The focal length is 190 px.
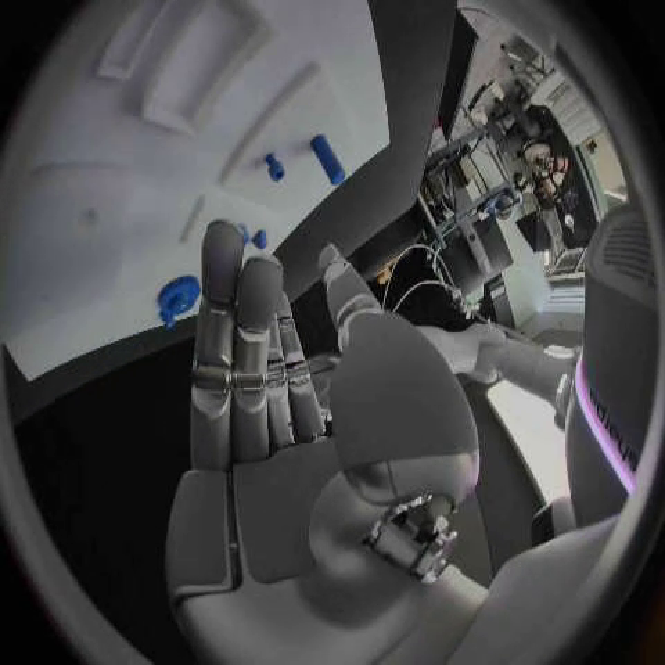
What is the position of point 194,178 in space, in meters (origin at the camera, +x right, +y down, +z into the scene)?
(-0.106, -0.099, 0.108)

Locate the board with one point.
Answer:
(166,154)

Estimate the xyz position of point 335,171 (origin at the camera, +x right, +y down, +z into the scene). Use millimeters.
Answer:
(8, -114, 143)

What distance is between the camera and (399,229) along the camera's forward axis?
1.311 metres

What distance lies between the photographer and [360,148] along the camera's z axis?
0.196m

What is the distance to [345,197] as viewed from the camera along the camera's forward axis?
300 mm

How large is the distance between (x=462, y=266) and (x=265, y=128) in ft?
4.435

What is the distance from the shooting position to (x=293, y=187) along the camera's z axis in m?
0.197

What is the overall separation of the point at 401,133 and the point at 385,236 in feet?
4.137

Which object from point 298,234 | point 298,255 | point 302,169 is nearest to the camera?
point 302,169

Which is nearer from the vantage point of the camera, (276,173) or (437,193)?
(276,173)

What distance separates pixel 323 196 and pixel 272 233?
0.091m

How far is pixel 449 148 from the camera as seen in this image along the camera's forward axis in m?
0.802

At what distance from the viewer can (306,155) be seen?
0.161 metres

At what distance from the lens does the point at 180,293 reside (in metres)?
0.200

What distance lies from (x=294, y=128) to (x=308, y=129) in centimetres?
1.6

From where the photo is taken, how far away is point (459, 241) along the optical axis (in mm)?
1038

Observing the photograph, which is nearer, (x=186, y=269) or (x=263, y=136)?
(x=263, y=136)
